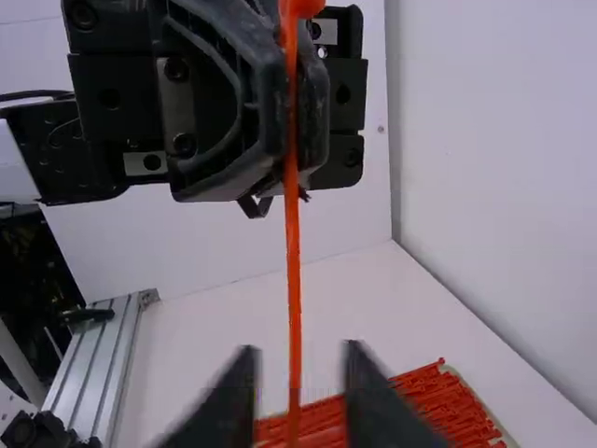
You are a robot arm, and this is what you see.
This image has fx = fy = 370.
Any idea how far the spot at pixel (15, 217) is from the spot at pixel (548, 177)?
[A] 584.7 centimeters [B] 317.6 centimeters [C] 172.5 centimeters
C

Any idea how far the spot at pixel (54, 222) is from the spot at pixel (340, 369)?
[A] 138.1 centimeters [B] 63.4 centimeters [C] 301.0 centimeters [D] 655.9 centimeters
B

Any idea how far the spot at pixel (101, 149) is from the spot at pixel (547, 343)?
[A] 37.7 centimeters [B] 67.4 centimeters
B

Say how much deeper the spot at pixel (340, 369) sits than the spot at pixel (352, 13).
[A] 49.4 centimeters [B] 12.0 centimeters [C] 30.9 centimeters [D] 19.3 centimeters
A

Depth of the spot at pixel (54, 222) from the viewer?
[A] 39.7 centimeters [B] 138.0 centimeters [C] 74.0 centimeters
C

